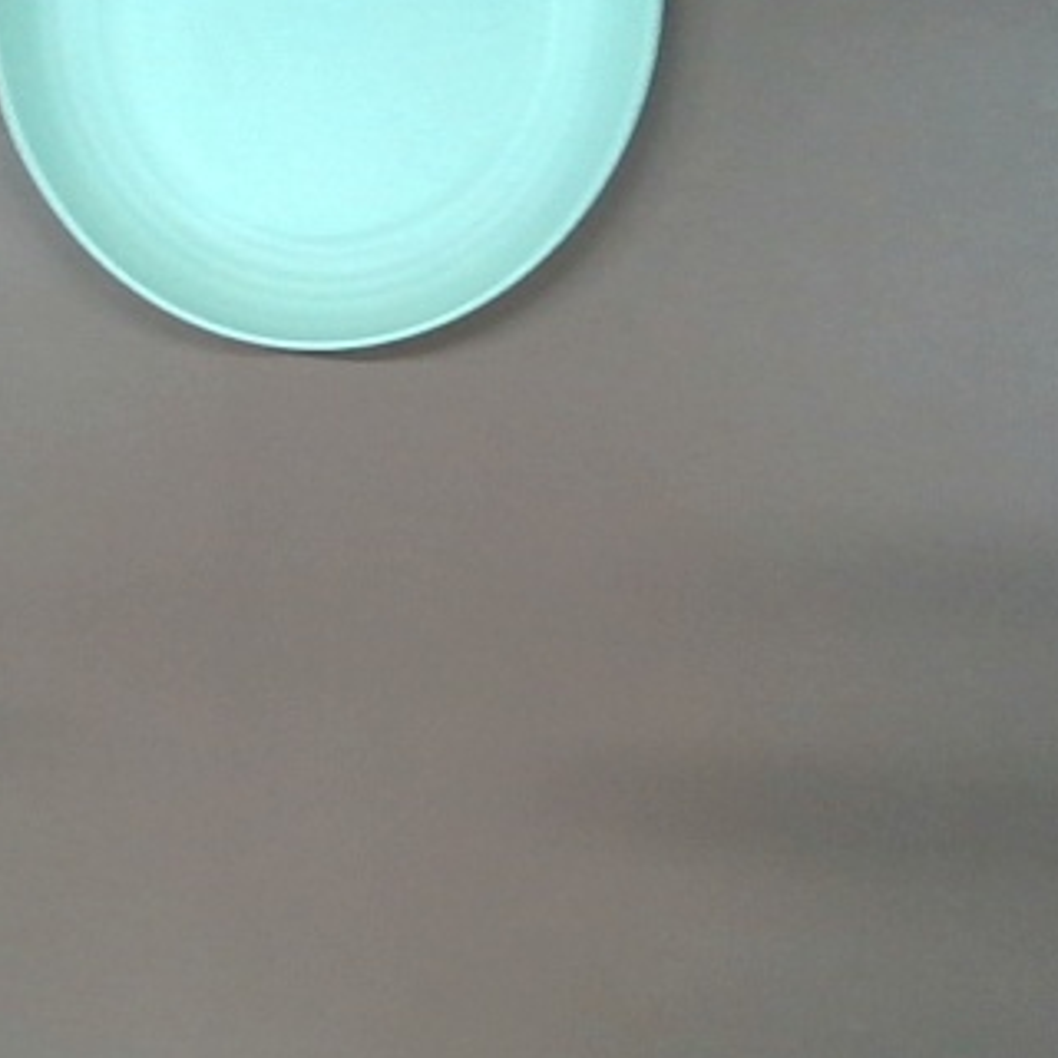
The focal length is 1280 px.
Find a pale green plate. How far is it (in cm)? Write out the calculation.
Pixel: (322, 94)
Opposite edges: (1, 99), (643, 99)
Apparent span = 643 − 1 = 642 px
Real span ≈ 21.9 cm
Distance = focal length × real span ÷ apparent span = 1280 × 21.9 ÷ 642 = 43.7 cm
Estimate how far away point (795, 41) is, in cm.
43.3
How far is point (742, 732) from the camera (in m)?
0.50
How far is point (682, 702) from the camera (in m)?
0.50
